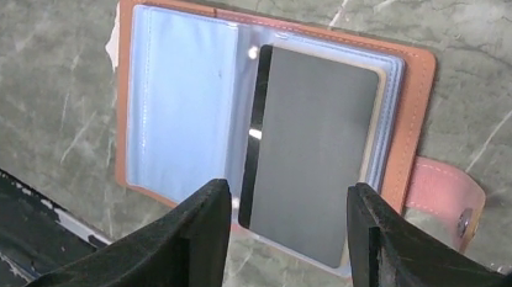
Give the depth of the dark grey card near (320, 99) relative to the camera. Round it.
20 cm
